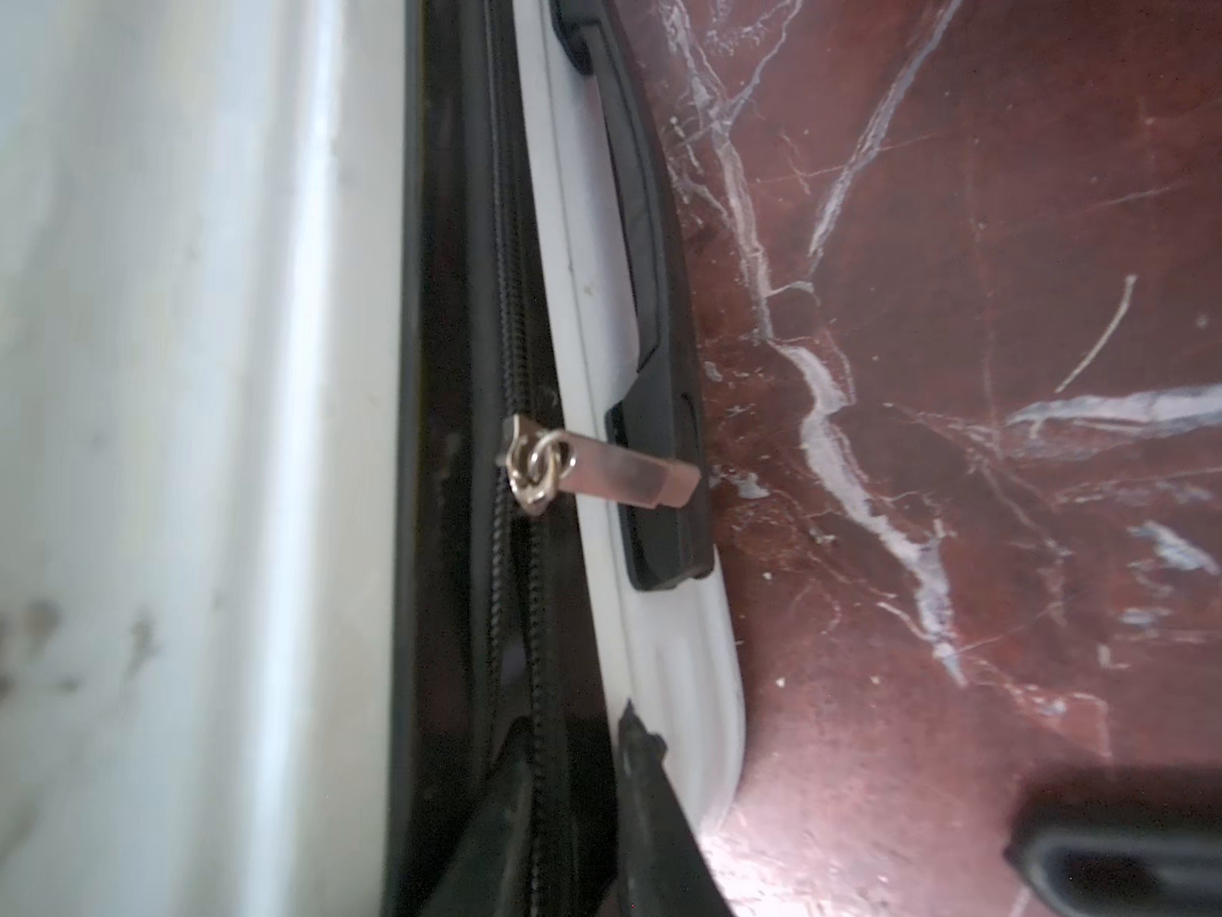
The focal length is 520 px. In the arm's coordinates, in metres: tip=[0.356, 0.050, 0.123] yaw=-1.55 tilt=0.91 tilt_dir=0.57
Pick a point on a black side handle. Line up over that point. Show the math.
Black side handle: at (1104, 864)
Going straight down, the gripper lands at: (747, 679)
Error right in the image ≈ 0.083 m
Error up in the image ≈ -0.031 m
Image right, in the arm's axes = (cos(yaw), sin(yaw)) = (cos(-1.55), sin(-1.55)) = (0.021, -1.000)
Image up, in the arm's axes = (-sin(yaw), cos(yaw)) = (1.000, 0.021)
Move = error right · image right + error up · image up = 0.083 · (0.021, -1.000) + (-0.031) · (1.000, 0.021) = (-0.029, -0.084) m
New position = tip + move = (0.356, 0.050) + (-0.029, -0.084) = (0.327, -0.034) m
Length of the move = √((-0.029)² + (-0.084)²) = 0.089 m
Lined up before moving (within 0.02 m)? 0.089 ≥ 0.02, so no
